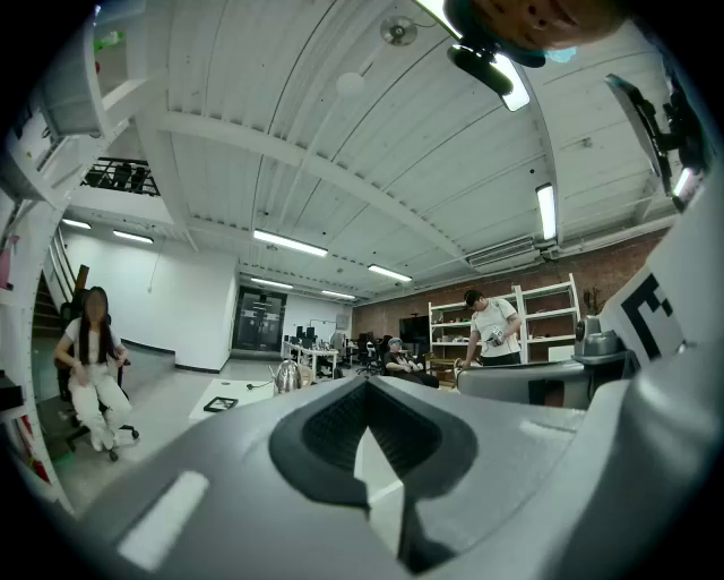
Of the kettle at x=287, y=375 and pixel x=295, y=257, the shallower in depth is the kettle at x=287, y=375.
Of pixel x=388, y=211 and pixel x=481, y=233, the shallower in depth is pixel x=388, y=211.
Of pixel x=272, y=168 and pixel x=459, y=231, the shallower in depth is pixel x=272, y=168.
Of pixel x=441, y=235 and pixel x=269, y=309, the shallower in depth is pixel x=441, y=235.
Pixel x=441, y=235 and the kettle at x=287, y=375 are two hundred ninety-seven centimetres apart.
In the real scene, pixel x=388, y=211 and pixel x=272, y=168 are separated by one hundred fifty-one centimetres, point to point.
